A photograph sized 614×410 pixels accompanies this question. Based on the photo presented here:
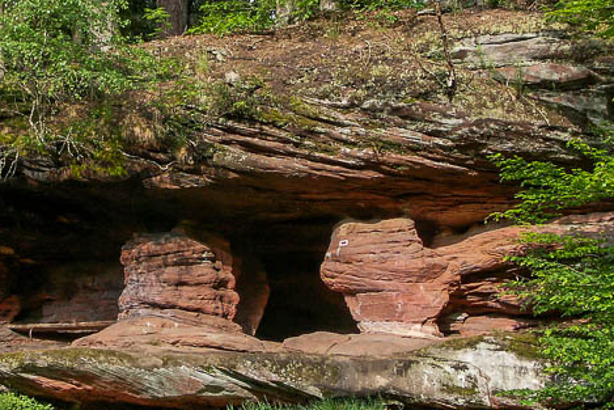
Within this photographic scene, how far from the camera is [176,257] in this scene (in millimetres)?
11544

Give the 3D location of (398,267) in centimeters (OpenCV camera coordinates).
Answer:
(138, 98, 1070)

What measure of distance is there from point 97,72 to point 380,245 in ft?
17.8

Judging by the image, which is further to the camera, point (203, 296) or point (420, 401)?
point (203, 296)

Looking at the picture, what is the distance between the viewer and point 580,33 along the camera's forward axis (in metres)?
10.5

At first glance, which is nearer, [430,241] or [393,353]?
[393,353]

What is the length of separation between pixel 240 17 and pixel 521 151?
6.49 meters

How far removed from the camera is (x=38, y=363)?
939cm

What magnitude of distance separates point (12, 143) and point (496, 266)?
816 cm

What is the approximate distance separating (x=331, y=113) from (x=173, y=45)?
3.73 metres

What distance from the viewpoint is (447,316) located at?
1114 centimetres

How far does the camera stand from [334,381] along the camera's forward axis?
30.9 feet

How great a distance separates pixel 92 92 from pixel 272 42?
134 inches

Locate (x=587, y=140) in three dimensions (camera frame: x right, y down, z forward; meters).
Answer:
(3.78, -0.90, 9.77)

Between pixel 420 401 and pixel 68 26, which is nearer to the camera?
pixel 420 401

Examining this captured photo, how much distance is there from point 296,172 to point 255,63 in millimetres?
2146

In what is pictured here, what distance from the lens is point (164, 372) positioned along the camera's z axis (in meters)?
9.27

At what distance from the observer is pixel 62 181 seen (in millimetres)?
10907

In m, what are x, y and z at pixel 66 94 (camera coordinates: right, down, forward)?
(-4.22, -1.93, 10.86)

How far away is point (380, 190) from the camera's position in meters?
10.5

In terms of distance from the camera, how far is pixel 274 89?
1036 cm
